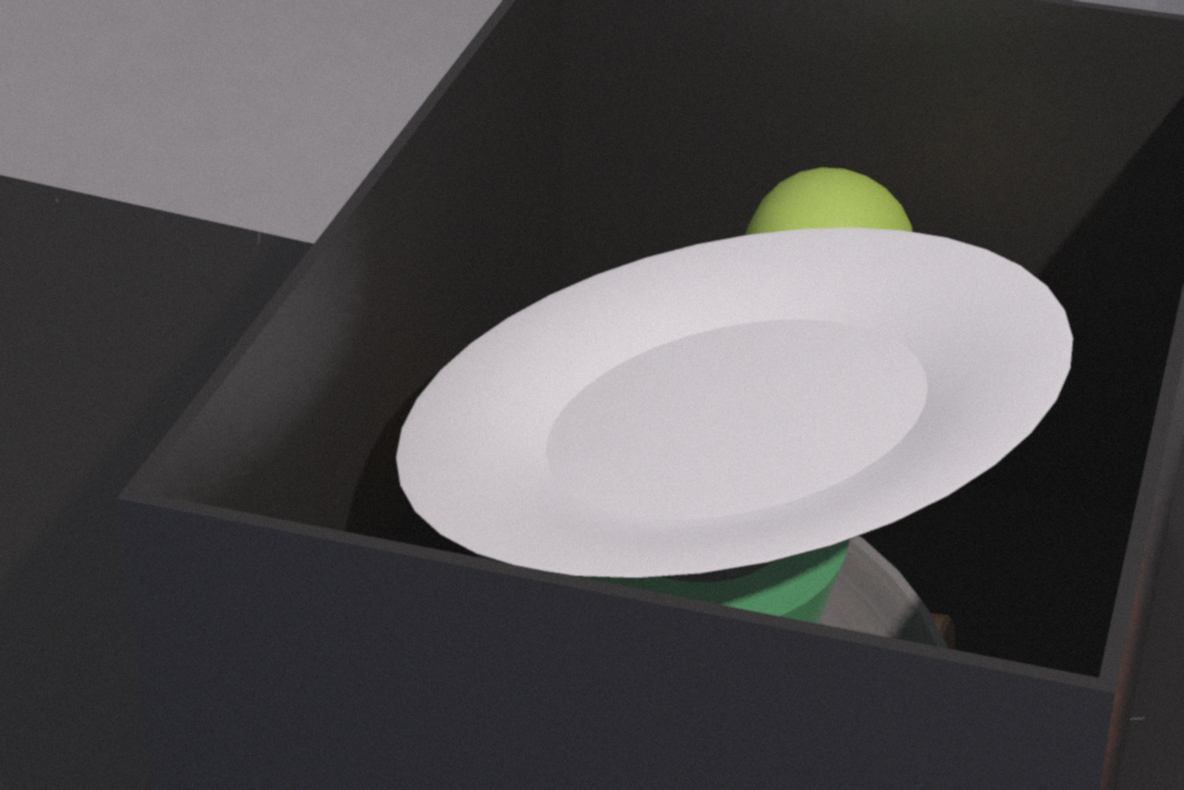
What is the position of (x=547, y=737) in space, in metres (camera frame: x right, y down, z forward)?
(-0.012, 0.090, 0.671)

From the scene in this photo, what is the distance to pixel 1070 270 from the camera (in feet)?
3.214

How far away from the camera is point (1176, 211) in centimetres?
95.3

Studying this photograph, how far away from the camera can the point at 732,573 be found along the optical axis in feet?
2.862

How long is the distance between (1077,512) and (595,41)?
271mm

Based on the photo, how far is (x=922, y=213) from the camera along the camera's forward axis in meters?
0.985

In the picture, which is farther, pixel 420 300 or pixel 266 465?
pixel 420 300

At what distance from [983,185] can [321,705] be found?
39.4cm

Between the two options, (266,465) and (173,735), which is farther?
(266,465)

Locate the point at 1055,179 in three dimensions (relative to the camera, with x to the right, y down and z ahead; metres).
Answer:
(0.174, -0.081, 0.961)

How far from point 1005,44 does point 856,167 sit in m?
0.079

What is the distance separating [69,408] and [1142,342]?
1.473ft

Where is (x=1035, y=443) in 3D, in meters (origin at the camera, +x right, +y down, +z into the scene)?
(0.178, 0.020, 1.027)

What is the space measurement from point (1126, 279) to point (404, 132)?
30.1 cm

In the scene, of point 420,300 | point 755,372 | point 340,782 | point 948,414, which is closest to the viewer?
point 340,782

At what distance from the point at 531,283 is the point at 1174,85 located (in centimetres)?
25.7

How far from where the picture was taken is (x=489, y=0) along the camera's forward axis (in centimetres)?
337.3

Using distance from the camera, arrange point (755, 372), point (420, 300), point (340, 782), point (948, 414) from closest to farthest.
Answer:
point (340, 782) < point (948, 414) < point (755, 372) < point (420, 300)

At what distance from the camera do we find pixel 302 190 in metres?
2.950

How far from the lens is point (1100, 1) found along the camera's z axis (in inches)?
117.03

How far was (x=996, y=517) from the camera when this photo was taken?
3.373 ft

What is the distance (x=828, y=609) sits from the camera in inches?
33.91

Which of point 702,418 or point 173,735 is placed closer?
point 173,735
